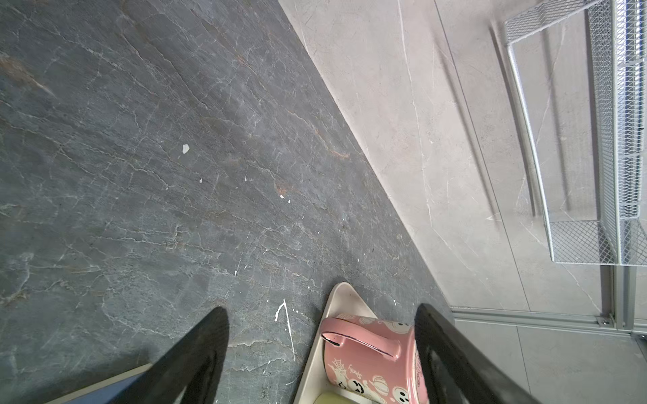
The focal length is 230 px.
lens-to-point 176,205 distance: 22 cm
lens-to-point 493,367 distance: 6 cm
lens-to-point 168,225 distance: 21 cm
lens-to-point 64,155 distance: 17 cm
